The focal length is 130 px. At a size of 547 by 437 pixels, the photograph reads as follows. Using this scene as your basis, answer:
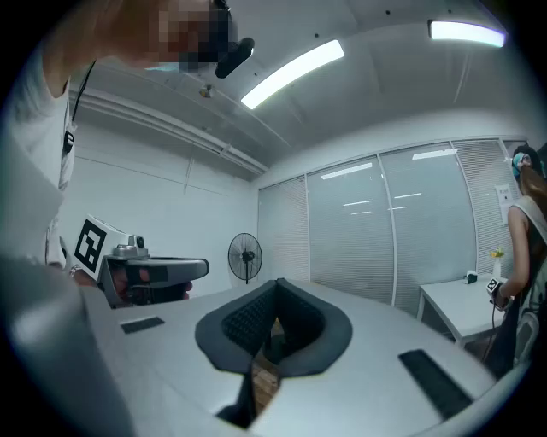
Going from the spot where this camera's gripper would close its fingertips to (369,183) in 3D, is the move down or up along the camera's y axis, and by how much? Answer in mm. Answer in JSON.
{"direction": "up", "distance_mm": 476}

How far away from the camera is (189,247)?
5.473 ft

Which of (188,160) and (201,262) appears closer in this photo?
(201,262)

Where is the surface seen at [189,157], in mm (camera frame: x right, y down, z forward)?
(-1490, -1023, 1809)

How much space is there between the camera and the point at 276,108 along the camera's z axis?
1.96 m

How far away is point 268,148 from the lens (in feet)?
8.64

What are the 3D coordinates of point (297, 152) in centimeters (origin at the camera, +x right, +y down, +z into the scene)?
(36.0, -117.2, 213.7)

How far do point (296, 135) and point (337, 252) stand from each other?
2.17 metres

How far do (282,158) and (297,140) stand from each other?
0.44 meters

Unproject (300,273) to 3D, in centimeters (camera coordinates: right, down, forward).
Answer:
(33.8, 82.7, 180.8)

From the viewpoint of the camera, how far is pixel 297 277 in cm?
182.8

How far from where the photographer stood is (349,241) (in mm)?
1451

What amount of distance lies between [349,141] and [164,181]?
2772 mm

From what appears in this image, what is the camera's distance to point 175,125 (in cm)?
120.6

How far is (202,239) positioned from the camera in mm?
1835

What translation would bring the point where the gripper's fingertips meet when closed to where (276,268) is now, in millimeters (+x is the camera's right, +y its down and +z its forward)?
(-12, 803, 1988)

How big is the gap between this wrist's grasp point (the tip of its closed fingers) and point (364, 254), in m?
1.63

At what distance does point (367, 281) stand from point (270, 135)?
10.014ft

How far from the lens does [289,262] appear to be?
1.95m

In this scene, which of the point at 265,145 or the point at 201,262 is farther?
the point at 265,145

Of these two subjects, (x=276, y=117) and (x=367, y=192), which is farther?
(x=276, y=117)

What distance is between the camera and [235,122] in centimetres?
192.7

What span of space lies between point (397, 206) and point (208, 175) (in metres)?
2.80

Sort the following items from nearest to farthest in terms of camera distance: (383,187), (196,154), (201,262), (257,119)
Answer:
(201,262) < (383,187) < (257,119) < (196,154)

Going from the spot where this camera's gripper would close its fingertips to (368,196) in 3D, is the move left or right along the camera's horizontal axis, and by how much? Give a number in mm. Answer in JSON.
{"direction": "right", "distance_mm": 1115}

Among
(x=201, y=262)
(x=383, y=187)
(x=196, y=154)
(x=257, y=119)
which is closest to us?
(x=201, y=262)

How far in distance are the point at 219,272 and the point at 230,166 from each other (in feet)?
6.68
